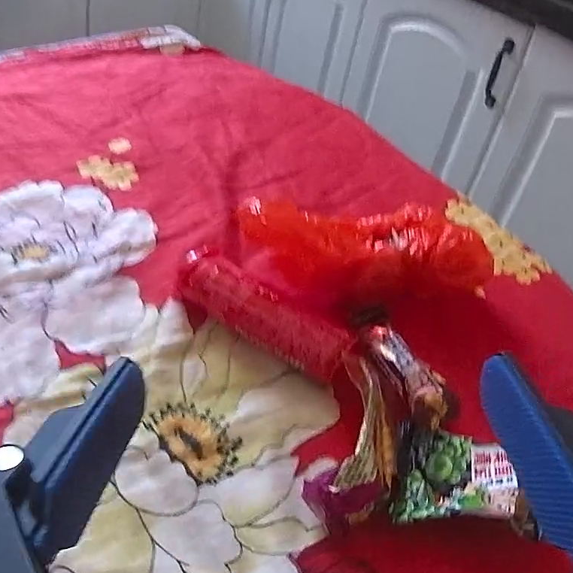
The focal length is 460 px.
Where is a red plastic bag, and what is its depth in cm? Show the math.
Location: (365, 262)
Edges: (363, 307), (366, 217)
Apparent size = √((366 - 363)² + (307 - 217)²) = 90 px
True size ≈ 5.0 cm
Distance from the camera = focal length · true size / apparent size = 460 · 5.0 / 90 = 25.6 cm
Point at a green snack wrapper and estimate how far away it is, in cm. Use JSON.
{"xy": [448, 476], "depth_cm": 17.5}
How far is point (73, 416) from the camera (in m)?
0.08
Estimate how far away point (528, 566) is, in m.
0.15
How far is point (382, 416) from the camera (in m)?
0.18
